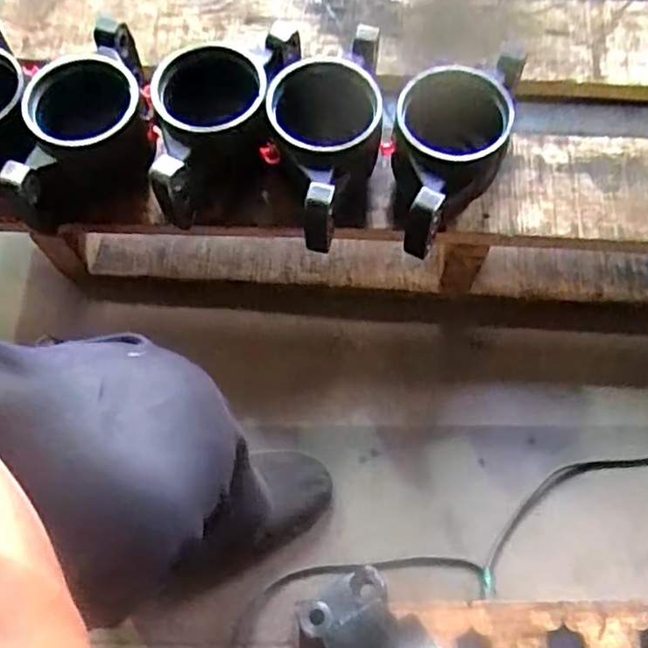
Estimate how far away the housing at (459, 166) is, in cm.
67.1
